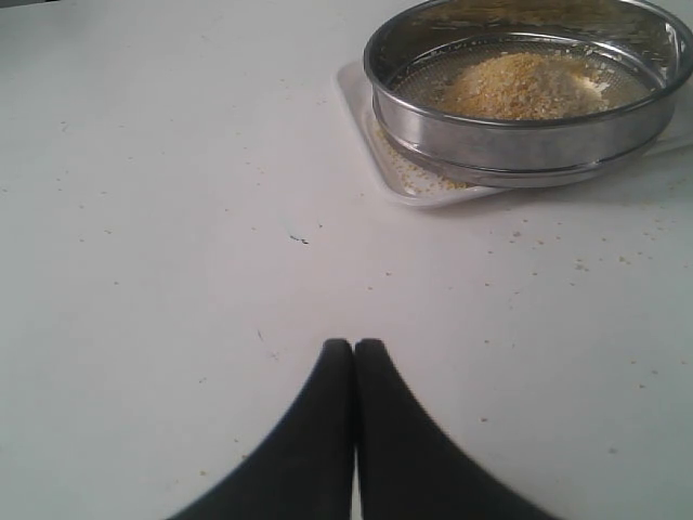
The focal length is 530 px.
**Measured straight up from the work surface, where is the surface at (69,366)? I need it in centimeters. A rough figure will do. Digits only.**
0

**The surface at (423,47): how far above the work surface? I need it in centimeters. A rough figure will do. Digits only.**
2

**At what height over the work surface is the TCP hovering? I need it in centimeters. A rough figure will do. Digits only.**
12

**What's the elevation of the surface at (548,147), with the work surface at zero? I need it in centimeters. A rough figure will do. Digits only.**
5

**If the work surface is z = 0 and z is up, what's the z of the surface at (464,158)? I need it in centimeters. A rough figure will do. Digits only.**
3

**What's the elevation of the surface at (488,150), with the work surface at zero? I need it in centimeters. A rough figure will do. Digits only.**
4

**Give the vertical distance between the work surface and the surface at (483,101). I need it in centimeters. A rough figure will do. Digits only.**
3

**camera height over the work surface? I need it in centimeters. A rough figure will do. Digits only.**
23

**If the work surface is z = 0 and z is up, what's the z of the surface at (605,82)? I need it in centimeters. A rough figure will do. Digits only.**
2

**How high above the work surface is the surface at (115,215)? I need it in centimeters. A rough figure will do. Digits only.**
0

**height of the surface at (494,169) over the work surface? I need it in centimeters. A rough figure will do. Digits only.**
3

